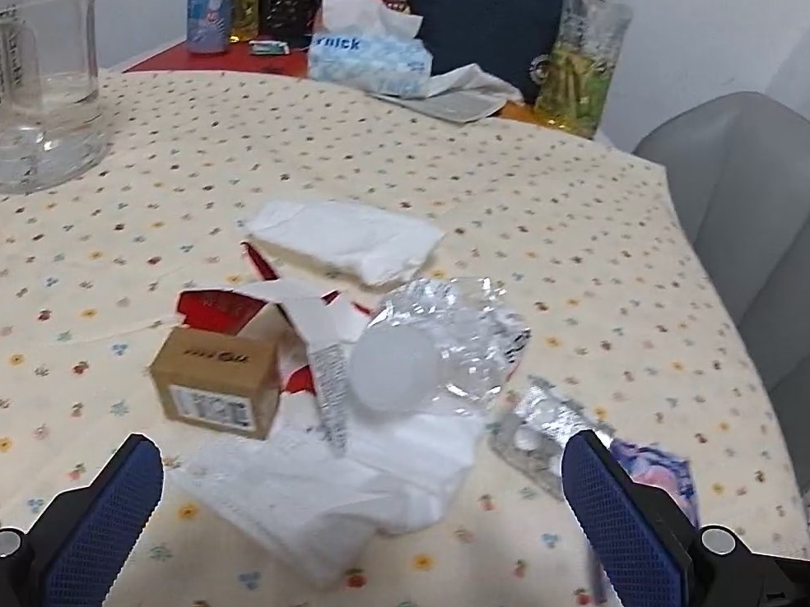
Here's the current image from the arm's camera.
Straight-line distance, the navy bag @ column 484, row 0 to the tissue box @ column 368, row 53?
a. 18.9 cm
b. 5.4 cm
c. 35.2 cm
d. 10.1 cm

a. 18.9 cm

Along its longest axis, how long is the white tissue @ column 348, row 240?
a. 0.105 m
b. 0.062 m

a. 0.105 m

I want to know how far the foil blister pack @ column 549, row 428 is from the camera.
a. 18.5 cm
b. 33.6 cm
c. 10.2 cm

a. 18.5 cm

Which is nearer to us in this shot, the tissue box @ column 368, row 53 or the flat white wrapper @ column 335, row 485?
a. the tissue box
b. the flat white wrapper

b. the flat white wrapper

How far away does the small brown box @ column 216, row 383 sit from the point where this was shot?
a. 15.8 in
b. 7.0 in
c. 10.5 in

b. 7.0 in

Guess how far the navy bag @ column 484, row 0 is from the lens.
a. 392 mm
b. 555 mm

b. 555 mm

